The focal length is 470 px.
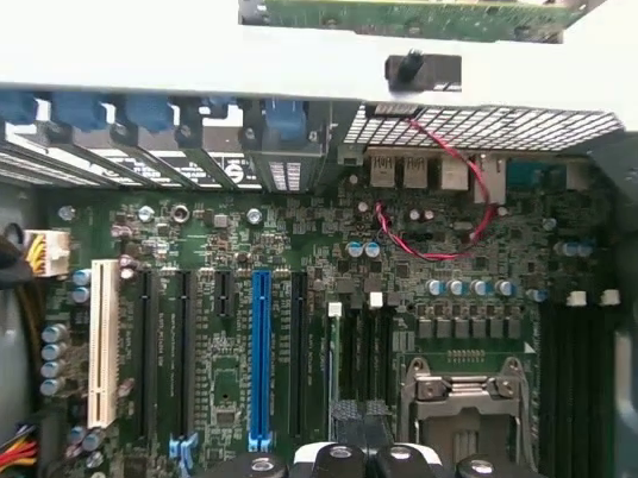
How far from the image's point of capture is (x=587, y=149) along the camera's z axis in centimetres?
22.6

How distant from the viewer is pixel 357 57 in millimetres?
116

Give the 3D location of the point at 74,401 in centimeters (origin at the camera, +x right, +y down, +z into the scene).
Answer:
(-13.1, 8.7, 25.3)

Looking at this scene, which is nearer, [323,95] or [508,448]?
[323,95]

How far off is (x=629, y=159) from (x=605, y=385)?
14.3 centimetres

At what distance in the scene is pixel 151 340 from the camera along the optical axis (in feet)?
0.82

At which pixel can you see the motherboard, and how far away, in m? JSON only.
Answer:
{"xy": [316, 258], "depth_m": 0.265}

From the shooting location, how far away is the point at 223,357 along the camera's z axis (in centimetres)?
26.1

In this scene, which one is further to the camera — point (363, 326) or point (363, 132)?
point (363, 326)

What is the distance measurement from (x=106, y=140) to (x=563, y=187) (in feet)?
0.74

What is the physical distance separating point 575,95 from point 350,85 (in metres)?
0.06

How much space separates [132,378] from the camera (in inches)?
10.10

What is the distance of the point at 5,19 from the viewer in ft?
0.36

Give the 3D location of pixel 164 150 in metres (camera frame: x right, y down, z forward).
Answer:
(-0.052, -0.030, 0.161)

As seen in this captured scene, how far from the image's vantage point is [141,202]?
0.26m

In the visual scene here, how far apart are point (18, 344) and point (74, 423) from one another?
0.168 ft

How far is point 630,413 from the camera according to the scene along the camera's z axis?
0.26 m

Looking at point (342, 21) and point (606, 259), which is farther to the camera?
point (606, 259)
